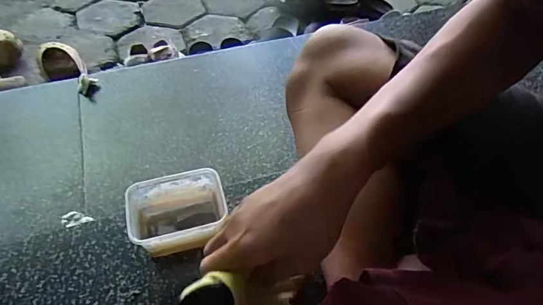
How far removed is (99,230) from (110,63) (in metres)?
0.801

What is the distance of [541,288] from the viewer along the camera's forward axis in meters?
0.301

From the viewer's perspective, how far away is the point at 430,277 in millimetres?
334

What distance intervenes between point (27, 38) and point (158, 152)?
2.501ft

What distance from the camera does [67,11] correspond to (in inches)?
53.38

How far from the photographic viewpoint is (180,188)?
49.7 centimetres

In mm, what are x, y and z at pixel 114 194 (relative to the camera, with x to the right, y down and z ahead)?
(-273, 72, 728)

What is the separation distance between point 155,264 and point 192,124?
1.323 feet

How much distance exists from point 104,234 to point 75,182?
0.285m

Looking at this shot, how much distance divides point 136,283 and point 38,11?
1.232m

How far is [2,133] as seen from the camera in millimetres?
811

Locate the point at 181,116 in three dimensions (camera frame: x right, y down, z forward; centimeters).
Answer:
(-18.4, -7.3, 85.0)

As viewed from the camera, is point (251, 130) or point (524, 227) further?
point (251, 130)

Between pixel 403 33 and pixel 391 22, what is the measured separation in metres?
0.043

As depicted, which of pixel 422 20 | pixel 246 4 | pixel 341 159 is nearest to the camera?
pixel 341 159

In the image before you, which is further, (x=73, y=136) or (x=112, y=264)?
(x=73, y=136)

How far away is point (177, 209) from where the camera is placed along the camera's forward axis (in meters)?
0.517

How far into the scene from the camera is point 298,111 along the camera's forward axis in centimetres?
47.9

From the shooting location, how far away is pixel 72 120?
822 mm

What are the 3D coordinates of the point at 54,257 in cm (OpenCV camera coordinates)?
(-25.0, 12.1, 48.1)

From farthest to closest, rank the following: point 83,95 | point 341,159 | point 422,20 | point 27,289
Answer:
point 422,20 > point 83,95 > point 27,289 > point 341,159

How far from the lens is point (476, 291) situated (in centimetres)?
31.4

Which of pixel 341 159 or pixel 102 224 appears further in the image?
pixel 102 224
